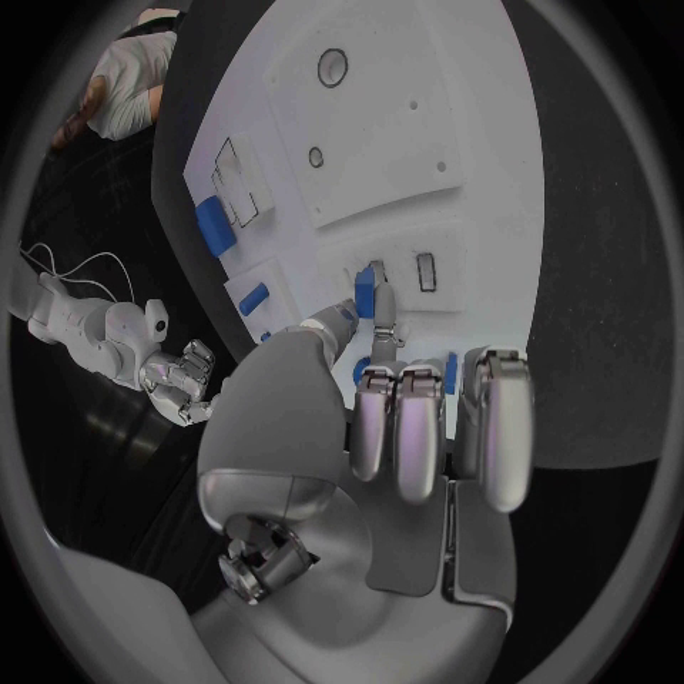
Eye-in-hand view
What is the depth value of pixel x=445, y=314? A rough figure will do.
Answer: The distance between the lens and pixel x=445, y=314 is 5 inches.
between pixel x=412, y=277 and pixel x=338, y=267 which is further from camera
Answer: Depth comparison of pixel x=412, y=277 and pixel x=338, y=267: the farther is pixel x=338, y=267.
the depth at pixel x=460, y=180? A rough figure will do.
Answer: The distance from the camera to pixel x=460, y=180 is 3 inches.
